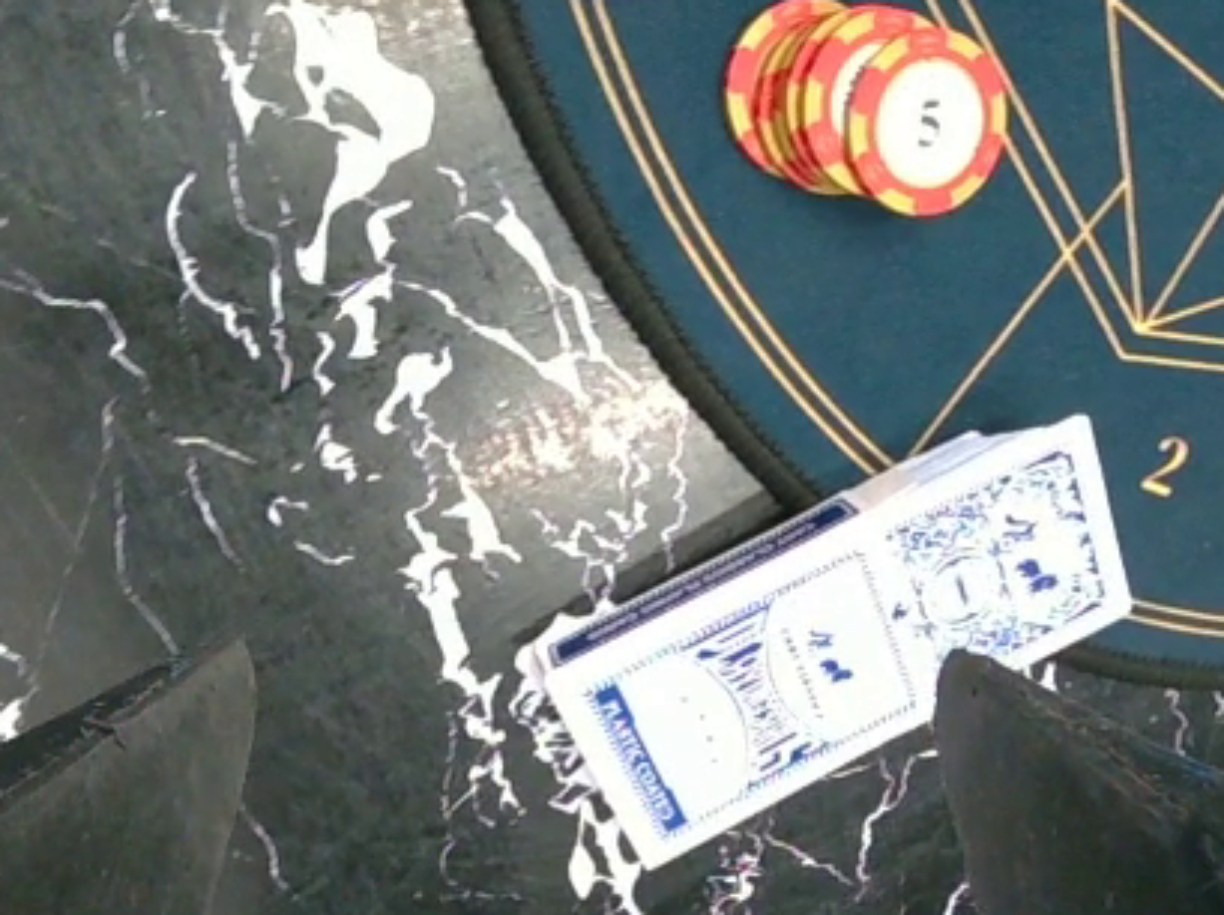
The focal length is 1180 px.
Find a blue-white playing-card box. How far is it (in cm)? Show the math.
Pixel: (770, 665)
Opposite edges: (585, 760), (1104, 501)
Apparent size = sqrt((1104 - 585)^2 + (760 - 501)^2) = 580 px
Physical size ≈ 14.9 cm
Distance from the camera = focal length * physical size / apparent size = 1180 * 14.9 / 580 = 30.3 cm
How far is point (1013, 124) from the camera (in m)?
0.287
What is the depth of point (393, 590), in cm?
28.6
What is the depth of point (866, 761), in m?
0.340
